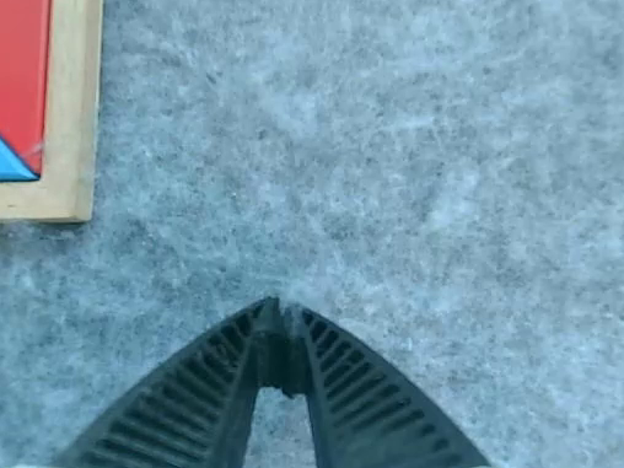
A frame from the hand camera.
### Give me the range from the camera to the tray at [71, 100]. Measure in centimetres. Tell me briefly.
In this image, the depth of the tray at [71, 100] is roughly 13.8 centimetres.

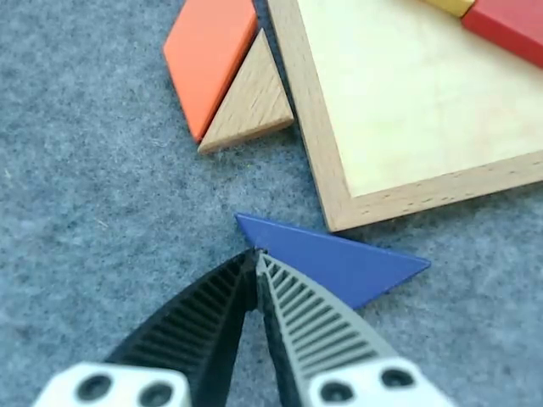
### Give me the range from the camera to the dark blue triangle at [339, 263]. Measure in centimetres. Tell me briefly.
In this image, the depth of the dark blue triangle at [339, 263] is roughly 12.1 centimetres.

